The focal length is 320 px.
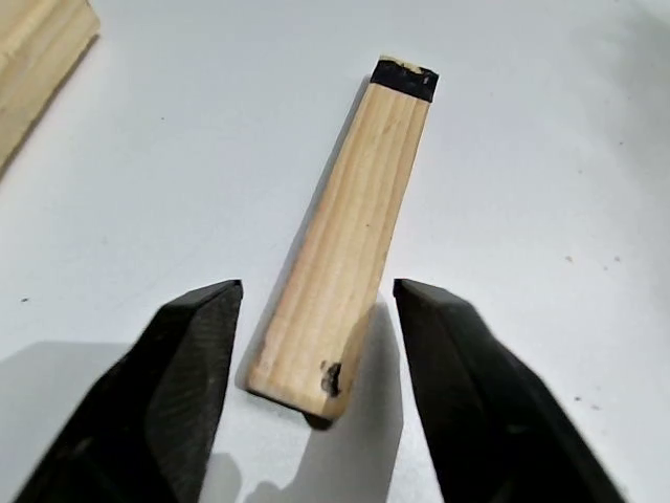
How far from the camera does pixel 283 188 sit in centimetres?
13.0

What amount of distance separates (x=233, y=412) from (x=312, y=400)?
2.6 cm

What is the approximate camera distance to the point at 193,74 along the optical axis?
14.6 cm

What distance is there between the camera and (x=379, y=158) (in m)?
0.12

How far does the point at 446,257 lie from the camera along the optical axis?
0.12m

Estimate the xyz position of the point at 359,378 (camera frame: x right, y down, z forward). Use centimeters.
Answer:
(1.0, 3.6, 10.4)

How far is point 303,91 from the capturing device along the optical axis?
151 mm

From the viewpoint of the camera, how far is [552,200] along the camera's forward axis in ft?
0.48

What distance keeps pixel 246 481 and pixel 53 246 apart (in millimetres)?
100

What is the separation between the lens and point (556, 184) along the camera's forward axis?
149 millimetres

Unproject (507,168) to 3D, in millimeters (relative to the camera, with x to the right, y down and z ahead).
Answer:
(84, -48, 149)

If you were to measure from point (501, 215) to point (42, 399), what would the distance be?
6.96 inches

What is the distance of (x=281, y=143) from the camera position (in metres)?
0.14

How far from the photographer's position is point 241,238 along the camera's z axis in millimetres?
119

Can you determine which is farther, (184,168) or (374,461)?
(184,168)

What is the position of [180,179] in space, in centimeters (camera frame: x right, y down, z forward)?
(-5.8, -3.5, 12.5)

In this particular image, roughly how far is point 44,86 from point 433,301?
0.560 feet

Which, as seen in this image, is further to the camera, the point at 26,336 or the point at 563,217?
the point at 563,217

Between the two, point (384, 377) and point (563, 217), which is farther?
point (563, 217)

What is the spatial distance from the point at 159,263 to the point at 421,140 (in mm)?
124
